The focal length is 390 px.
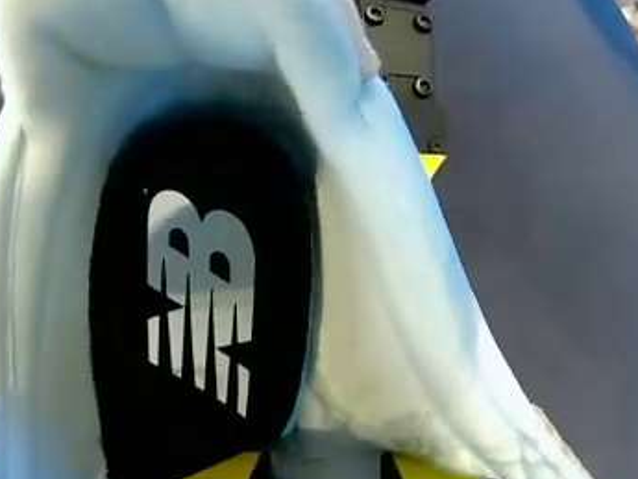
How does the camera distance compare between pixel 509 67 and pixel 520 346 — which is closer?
pixel 520 346

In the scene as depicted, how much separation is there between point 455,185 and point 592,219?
83 mm

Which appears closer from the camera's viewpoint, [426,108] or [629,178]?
[426,108]

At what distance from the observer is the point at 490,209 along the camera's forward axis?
0.156 m

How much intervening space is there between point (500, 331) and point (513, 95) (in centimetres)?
11.8

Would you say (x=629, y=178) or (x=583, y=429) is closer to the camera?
(x=583, y=429)

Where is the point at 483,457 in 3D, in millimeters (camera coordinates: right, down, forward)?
(40, 51, 77)

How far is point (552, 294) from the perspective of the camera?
0.153 meters

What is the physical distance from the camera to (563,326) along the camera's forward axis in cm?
15.0

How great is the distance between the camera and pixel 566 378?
0.478 feet

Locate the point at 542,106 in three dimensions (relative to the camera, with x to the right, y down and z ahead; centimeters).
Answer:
(11.5, -7.5, 17.4)

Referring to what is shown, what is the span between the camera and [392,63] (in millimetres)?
94

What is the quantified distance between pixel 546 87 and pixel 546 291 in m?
0.113

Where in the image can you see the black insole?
(195, 313)

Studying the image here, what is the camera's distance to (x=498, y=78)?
0.172 m

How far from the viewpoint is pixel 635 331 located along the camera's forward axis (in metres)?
0.157

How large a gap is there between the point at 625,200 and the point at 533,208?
7.8 cm

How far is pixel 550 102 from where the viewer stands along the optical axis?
176 millimetres
